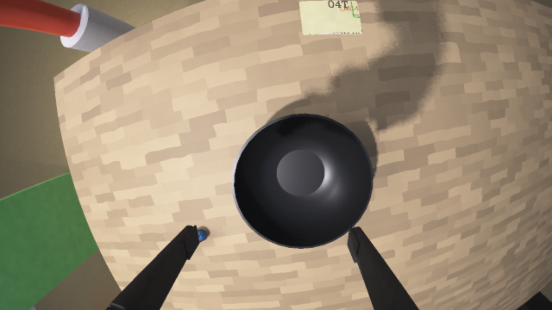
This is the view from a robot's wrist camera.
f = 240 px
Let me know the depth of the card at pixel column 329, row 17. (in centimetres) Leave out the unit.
29.0
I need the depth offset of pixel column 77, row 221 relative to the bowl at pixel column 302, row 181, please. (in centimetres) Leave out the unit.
72.1
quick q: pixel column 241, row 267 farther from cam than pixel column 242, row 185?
yes
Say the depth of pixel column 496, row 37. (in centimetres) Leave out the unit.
26.9
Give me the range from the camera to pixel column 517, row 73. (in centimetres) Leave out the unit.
27.7
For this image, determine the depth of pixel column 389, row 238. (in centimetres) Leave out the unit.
35.1
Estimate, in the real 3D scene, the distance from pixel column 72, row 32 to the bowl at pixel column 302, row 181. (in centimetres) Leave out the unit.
48.9
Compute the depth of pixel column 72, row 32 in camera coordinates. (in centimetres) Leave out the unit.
27.7
